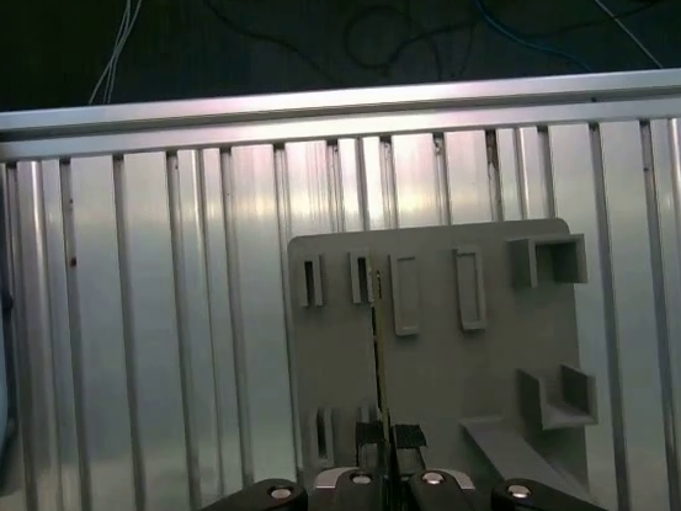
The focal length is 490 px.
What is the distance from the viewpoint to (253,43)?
118.6 cm

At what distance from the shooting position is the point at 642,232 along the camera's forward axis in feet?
1.175

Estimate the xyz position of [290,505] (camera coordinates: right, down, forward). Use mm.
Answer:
(-11, 53, 102)

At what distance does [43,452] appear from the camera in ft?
1.181

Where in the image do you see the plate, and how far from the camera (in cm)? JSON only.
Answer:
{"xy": [482, 374], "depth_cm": 34.9}

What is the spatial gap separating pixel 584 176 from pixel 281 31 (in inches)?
39.84

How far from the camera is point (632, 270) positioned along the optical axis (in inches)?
14.06

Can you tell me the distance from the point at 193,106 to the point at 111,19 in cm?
105.6

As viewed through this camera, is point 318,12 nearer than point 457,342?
No

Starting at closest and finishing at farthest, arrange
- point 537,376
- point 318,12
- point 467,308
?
point 537,376 → point 467,308 → point 318,12

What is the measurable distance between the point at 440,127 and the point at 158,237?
0.736 feet

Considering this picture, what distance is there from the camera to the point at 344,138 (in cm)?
36.4

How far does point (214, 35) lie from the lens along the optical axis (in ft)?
3.900

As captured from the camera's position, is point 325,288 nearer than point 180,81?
Yes

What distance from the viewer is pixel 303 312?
1.159ft

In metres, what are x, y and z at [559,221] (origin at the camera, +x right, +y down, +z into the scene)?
(0.161, -0.025, 0.352)

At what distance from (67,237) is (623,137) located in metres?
0.425

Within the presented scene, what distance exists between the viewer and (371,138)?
0.364 metres

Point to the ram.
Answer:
(376, 347)
